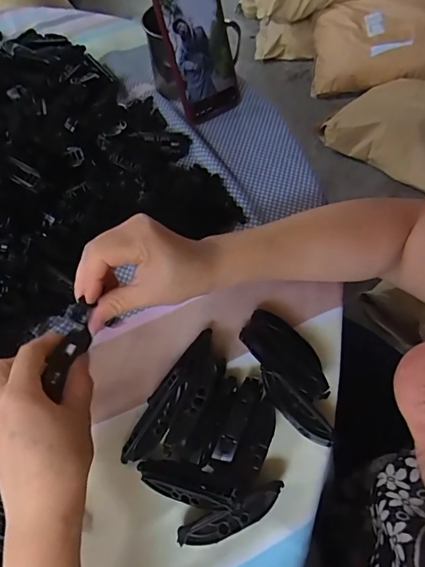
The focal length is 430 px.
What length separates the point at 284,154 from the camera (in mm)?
505

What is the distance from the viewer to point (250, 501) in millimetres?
307

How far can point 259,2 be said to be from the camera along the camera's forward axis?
2.061 m

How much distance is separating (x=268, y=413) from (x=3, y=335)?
0.793 ft

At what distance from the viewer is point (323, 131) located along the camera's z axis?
5.274 feet

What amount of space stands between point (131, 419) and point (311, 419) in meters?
0.144

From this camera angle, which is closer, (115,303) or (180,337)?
(115,303)

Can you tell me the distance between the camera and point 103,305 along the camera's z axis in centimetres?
31.8

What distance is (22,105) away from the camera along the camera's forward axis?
453 millimetres

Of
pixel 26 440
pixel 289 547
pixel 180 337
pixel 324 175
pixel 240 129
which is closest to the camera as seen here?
pixel 26 440

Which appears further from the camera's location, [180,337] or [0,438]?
[180,337]

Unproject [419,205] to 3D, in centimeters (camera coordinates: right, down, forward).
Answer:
(18.8, -7.1, 39.5)

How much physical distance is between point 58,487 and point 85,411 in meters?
0.051

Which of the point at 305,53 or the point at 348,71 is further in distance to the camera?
the point at 305,53

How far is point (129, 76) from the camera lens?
1.998 ft

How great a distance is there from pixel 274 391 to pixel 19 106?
38.3 cm

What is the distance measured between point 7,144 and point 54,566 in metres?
0.362

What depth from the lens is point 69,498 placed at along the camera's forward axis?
255mm

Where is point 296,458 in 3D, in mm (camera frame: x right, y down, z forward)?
(65, 135, 334)

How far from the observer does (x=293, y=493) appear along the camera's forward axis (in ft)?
1.051

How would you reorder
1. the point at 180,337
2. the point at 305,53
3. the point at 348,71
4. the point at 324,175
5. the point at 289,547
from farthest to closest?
the point at 305,53 → the point at 348,71 → the point at 324,175 → the point at 180,337 → the point at 289,547

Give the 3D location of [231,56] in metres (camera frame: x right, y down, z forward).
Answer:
(0.024, -0.287, 0.549)

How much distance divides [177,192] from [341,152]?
1.325m
